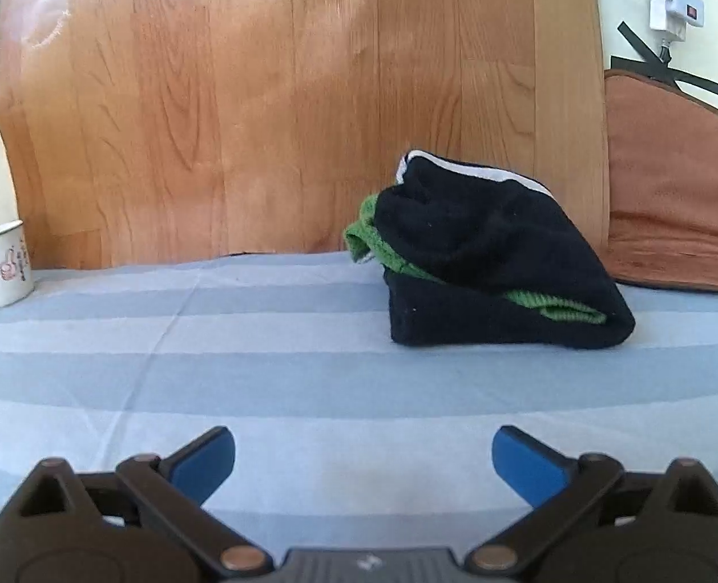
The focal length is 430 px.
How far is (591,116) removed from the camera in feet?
1.33

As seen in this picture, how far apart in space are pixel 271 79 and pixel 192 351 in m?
0.29

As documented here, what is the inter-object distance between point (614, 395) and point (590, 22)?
423 mm

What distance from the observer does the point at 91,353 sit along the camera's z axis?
0.26 meters

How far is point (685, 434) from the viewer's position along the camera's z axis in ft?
0.56

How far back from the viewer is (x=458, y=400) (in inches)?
8.35

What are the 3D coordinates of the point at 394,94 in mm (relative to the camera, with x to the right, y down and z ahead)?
(35, -205, 411)

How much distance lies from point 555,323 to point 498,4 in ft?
1.16

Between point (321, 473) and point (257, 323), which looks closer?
point (321, 473)

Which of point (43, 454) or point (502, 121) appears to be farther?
point (502, 121)

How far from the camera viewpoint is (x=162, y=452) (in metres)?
0.18

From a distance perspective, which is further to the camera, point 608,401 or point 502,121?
point 502,121

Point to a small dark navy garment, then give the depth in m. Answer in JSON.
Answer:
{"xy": [496, 259], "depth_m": 0.254}

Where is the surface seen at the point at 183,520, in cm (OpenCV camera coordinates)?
(-3.2, 4.1, 6.5)

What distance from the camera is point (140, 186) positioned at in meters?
0.44

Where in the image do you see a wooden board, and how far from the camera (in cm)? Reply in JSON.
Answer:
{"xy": [302, 100], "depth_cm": 41.1}

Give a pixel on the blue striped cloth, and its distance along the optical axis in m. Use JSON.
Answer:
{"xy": [245, 368], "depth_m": 0.245}

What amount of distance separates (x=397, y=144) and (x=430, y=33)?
5.10 inches

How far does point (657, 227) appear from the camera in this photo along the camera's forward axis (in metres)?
0.44

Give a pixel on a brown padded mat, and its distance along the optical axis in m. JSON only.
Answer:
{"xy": [690, 214], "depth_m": 0.437}

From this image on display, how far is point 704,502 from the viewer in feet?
0.20
